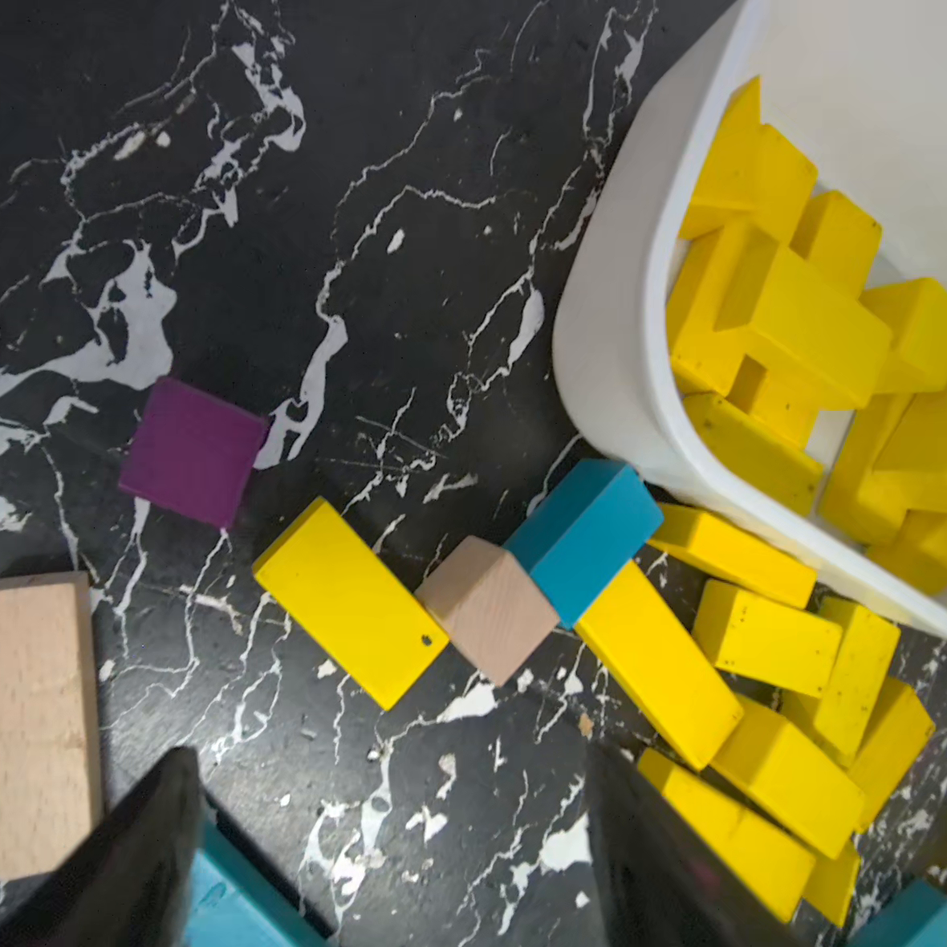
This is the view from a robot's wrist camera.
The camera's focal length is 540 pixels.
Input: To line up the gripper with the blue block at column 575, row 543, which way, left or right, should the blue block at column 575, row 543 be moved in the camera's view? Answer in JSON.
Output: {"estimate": "left"}
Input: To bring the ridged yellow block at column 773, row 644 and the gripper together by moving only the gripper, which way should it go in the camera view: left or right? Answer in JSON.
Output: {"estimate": "right"}
